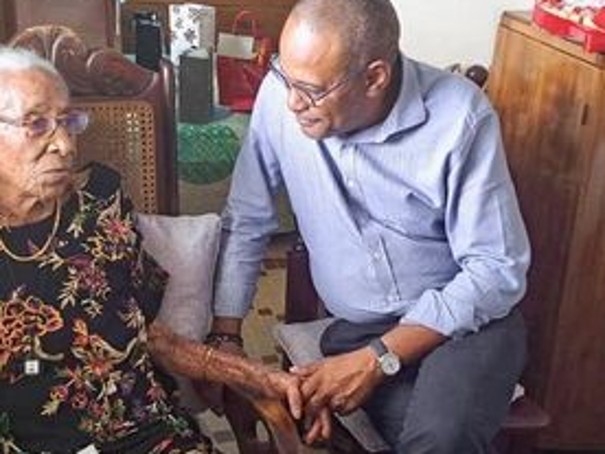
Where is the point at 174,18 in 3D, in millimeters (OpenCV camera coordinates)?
(-551, -898, 4024)

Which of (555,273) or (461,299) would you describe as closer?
(461,299)

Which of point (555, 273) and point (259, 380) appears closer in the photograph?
point (259, 380)

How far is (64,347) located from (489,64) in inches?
56.7

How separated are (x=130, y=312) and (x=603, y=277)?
3.64 feet

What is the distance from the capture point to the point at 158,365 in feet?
5.49

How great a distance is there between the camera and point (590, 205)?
2012 mm

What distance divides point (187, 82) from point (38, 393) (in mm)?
2297

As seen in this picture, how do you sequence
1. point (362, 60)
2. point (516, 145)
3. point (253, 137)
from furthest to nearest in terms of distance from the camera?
point (516, 145) > point (253, 137) > point (362, 60)

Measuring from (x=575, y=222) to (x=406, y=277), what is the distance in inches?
20.4

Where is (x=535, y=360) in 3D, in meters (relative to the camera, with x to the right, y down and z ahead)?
(0.56, 0.32, 2.19)

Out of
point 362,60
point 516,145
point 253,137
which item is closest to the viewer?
point 362,60

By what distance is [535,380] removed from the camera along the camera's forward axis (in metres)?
2.20

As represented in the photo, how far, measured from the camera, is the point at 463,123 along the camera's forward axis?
64.2 inches

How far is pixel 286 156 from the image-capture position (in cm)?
178

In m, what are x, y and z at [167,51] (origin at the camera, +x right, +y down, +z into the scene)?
(-0.61, -0.79, 4.23)

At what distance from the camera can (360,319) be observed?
179 centimetres

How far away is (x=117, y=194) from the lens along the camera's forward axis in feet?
5.32

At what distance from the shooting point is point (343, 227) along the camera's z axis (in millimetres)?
1736

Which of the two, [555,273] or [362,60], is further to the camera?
[555,273]

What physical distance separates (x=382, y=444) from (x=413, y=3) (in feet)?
3.89

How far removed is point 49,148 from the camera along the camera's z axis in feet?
4.84

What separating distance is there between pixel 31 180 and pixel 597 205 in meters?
1.21
